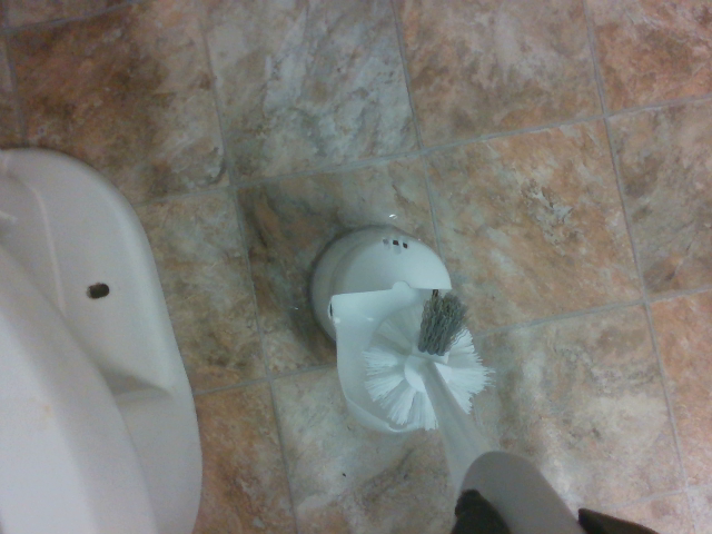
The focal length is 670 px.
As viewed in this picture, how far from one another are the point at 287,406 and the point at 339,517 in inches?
4.75

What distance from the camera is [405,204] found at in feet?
2.278

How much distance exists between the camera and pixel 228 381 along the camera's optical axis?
2.214 ft

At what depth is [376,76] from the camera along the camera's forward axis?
70.0cm

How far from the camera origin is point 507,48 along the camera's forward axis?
70.8cm

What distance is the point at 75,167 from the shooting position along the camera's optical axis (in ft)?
2.185

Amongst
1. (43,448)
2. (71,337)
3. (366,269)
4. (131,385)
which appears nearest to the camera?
(43,448)

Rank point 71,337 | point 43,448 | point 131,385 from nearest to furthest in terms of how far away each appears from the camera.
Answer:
point 43,448
point 71,337
point 131,385

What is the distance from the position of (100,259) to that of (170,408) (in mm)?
160

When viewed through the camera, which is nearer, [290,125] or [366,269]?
[366,269]

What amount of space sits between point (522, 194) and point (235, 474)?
1.329 feet

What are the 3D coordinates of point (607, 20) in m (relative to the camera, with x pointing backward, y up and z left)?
(-0.716, 0.253, -0.264)

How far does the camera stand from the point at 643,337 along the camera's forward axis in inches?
27.46

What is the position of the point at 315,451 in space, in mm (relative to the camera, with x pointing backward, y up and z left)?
(-674, -190, 41)

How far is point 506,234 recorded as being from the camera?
69.5cm

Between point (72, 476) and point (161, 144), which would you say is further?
point (161, 144)

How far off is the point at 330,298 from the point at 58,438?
272 millimetres

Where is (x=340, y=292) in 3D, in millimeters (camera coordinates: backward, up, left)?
(-519, -24, 12)

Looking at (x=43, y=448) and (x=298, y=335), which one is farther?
(x=298, y=335)

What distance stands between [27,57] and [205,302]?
306mm

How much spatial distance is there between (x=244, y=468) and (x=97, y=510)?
1.226 feet

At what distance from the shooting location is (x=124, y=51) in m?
0.690

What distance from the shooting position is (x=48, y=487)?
0.304 metres
